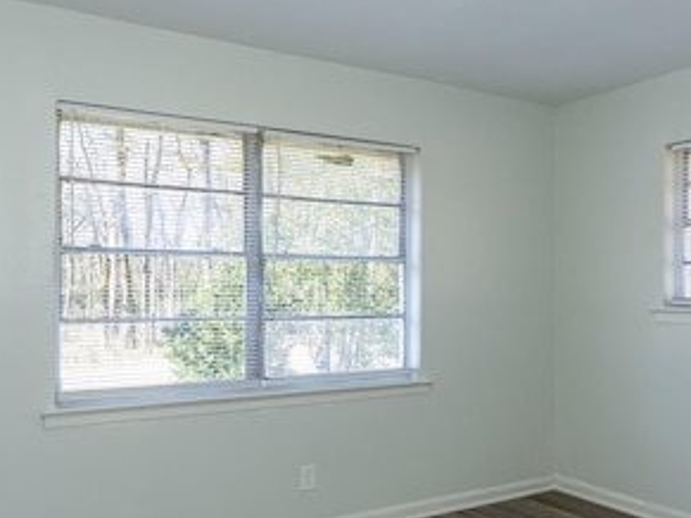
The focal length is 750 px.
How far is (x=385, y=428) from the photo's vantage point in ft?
13.6

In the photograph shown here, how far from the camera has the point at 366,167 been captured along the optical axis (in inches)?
167

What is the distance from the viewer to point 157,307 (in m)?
3.66

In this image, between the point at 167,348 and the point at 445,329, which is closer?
the point at 167,348

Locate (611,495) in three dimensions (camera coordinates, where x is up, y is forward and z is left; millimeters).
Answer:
(-1412, 4258, -1589)

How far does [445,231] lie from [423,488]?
149 centimetres

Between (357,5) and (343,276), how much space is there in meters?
1.47

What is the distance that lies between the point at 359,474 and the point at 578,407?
1482mm

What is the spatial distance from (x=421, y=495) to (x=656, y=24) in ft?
9.02

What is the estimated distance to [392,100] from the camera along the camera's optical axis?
4246mm

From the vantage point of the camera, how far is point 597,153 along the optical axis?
14.6 feet

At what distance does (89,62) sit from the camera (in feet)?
11.5

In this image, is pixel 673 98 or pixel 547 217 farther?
pixel 547 217

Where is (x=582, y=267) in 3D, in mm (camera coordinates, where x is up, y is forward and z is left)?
(-53, 4525, -1478)

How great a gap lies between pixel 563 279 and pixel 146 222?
2.53m

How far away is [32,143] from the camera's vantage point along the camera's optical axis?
134 inches

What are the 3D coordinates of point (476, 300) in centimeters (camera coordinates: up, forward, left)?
(-25, 446, -80)

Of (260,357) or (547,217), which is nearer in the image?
(260,357)

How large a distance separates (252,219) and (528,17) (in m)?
1.64

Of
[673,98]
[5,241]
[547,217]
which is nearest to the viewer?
[5,241]

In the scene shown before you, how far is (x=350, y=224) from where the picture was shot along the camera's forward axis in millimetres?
4180

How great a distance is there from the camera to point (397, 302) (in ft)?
14.2

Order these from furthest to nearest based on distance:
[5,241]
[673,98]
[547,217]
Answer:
1. [547,217]
2. [673,98]
3. [5,241]
